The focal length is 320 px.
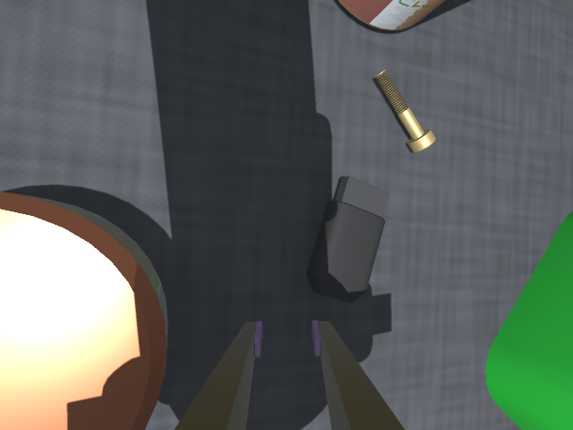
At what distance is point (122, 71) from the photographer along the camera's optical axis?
11.4 centimetres

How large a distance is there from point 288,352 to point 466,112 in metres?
0.15

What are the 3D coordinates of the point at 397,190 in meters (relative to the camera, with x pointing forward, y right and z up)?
(0.154, 0.052, 0.012)

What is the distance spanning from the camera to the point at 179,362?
0.391 feet

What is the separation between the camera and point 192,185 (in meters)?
0.12

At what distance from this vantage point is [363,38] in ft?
0.49

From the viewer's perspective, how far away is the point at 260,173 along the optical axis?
13.1 cm

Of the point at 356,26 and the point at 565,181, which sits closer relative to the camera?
the point at 356,26

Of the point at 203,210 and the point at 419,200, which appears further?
the point at 419,200

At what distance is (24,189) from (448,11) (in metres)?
0.20

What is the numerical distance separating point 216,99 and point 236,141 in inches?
0.70

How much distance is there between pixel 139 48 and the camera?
11.6cm

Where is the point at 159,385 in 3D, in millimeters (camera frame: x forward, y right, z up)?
(88, -34, -46)

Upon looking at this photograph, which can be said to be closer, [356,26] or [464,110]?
[356,26]

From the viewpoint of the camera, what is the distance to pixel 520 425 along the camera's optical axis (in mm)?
174

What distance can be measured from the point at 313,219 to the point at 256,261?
0.03m

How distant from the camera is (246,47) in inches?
5.12
